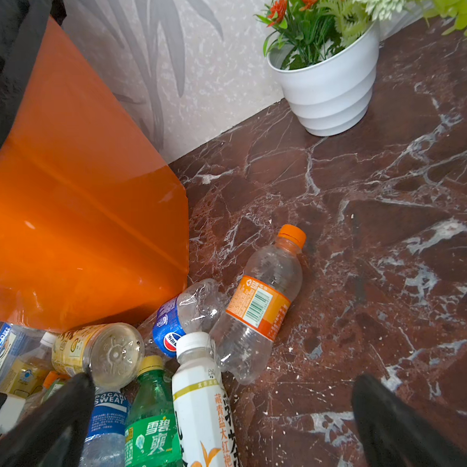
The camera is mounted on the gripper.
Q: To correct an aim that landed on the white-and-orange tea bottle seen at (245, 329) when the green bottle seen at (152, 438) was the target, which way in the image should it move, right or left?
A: left
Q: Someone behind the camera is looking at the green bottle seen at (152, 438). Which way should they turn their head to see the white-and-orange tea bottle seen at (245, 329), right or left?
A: right
